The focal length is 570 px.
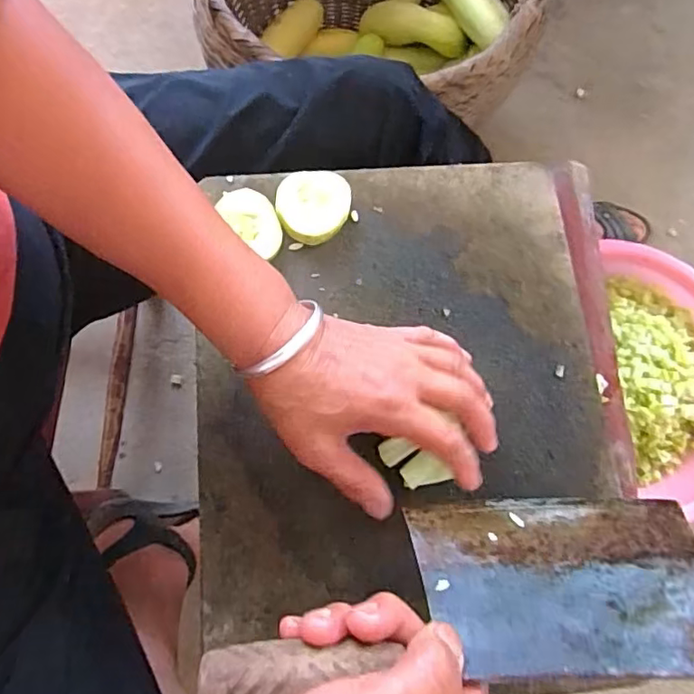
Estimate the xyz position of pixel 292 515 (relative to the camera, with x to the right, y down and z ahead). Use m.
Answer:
(-0.036, 0.106, 0.376)

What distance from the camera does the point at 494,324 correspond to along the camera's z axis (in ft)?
1.356

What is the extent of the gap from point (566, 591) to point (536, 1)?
556mm

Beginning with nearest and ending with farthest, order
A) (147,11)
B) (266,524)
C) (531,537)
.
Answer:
1. (531,537)
2. (266,524)
3. (147,11)

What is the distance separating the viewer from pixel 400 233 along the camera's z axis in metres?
0.415

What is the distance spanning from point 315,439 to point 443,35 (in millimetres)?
631

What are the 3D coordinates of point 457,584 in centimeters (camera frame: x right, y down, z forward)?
(5.3, 11.5, 29.7)

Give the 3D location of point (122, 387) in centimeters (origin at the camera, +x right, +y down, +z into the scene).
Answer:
(-28.6, 4.9, 71.2)

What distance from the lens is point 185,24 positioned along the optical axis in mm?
866

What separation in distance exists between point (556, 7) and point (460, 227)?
2.485 feet

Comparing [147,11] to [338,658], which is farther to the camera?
[147,11]

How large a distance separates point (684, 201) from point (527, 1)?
47.4 centimetres

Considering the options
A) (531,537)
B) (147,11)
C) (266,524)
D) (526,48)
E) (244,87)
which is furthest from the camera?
(147,11)

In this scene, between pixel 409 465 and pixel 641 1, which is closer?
pixel 409 465

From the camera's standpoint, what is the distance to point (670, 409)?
2.386ft

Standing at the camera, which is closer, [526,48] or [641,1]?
[526,48]

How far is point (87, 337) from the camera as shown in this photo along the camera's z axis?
2.487 ft

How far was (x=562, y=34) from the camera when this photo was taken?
0.926 meters

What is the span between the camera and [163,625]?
1.734ft

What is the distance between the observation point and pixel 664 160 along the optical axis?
893 mm

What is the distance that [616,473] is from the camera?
1.341 ft

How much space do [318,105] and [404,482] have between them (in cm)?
28.7

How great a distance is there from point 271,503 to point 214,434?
0.058 m
